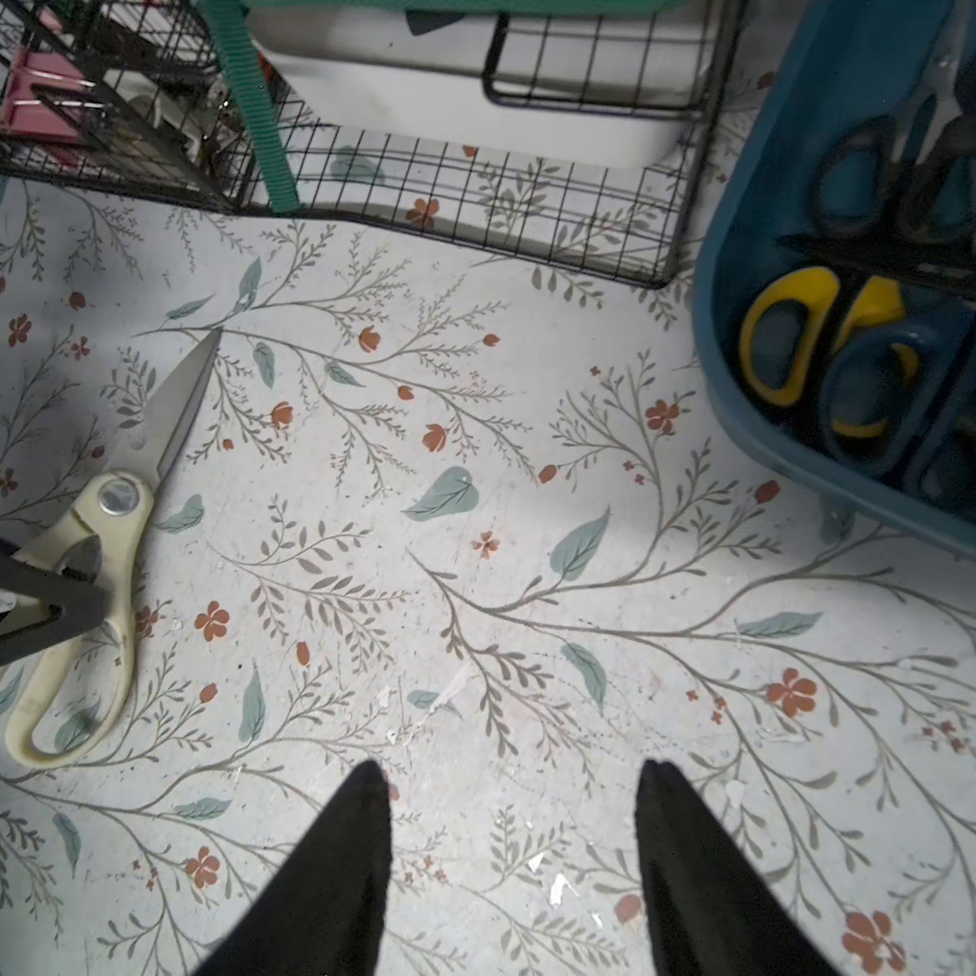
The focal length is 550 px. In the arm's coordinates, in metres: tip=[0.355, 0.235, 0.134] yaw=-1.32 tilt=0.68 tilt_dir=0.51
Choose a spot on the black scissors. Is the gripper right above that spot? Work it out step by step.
Black scissors: at (959, 140)
Going straight down, the gripper lands at: (601, 685)
Offset right in the picture ~ 0.133 m
Offset up in the picture ~ 0.181 m
Picture right, in the arm's axes = (cos(yaw), sin(yaw)) = (cos(-1.32), sin(-1.32)) = (0.248, -0.969)
Picture up, in the arm's axes = (-sin(yaw), cos(yaw)) = (0.969, 0.248)
Move = offset right * picture right + offset up * picture up = 0.133 * (0.248, -0.969) + 0.181 * (0.969, 0.248) = (0.208, -0.084) m
New position = tip + move = (0.355, 0.235) + (0.208, -0.084) = (0.563, 0.151) m
Distance to move = sqrt(0.208**2 + (-0.084)**2) = 0.224 m
Lined up (within 0.02 m)? 0.224 >= 0.02, so no
